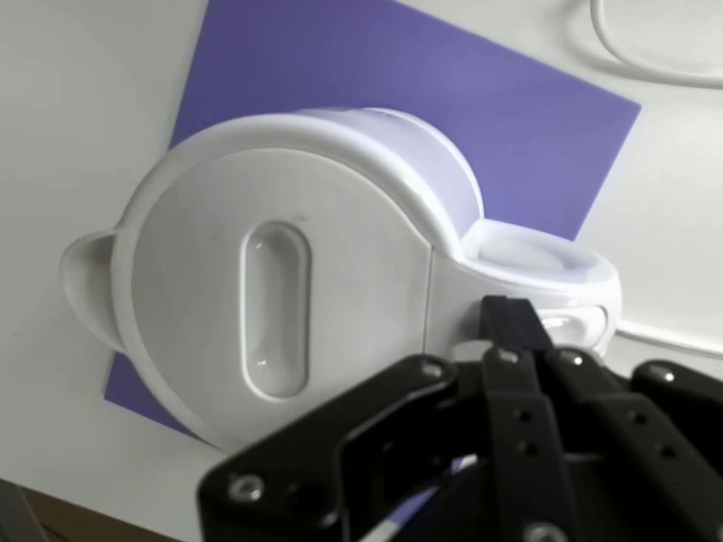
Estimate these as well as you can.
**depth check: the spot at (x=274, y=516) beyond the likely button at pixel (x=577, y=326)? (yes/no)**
No

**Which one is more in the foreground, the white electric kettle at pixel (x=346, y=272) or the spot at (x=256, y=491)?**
The spot at (x=256, y=491) sits closer.

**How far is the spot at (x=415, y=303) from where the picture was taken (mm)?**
Its depth is about 178 millimetres.

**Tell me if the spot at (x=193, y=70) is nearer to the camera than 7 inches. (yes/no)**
No

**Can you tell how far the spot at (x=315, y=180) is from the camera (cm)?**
Roughly 17.0 centimetres.

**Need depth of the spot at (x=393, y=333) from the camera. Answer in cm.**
18.1 centimetres.

